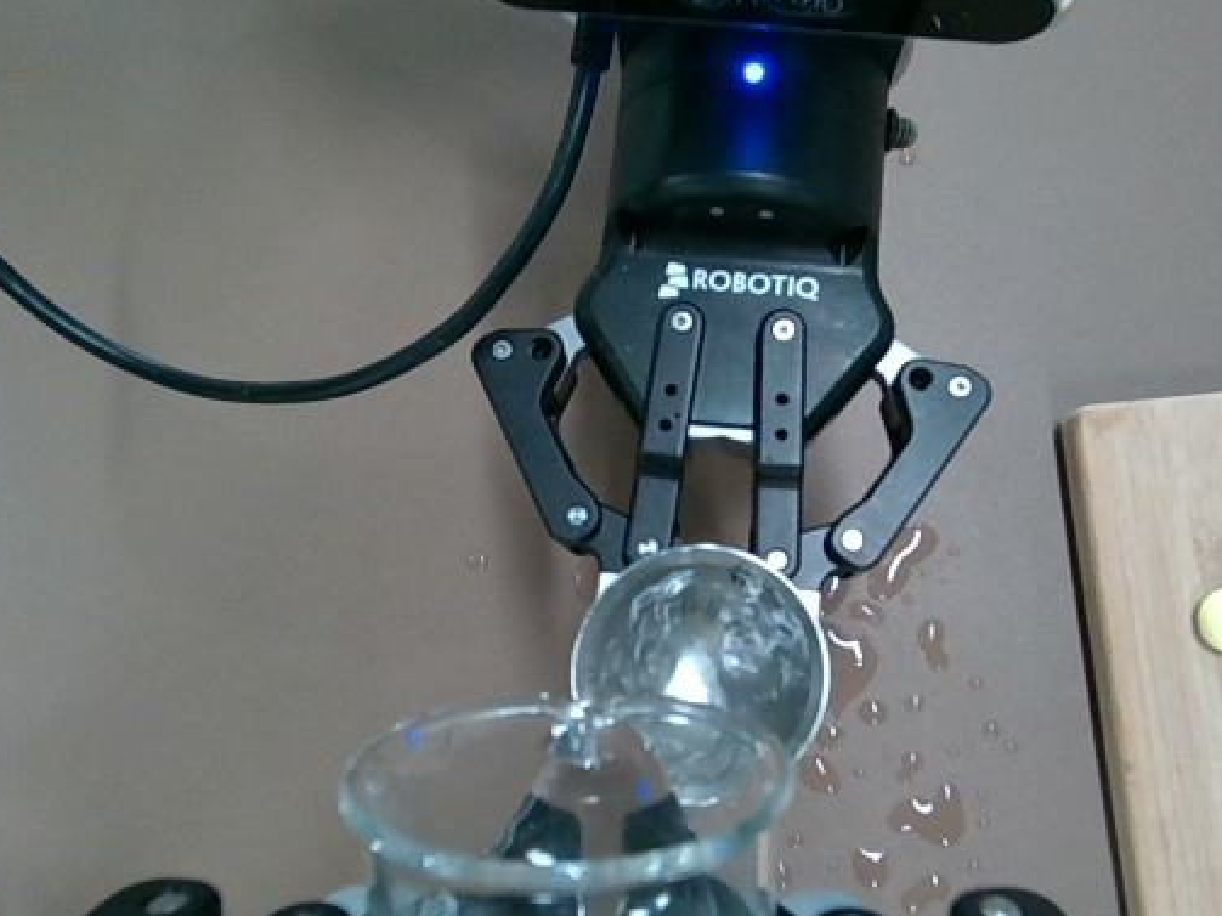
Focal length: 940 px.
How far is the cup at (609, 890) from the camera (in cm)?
10.7
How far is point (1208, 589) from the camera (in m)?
0.327
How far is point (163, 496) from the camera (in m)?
0.381
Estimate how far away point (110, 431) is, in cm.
38.7
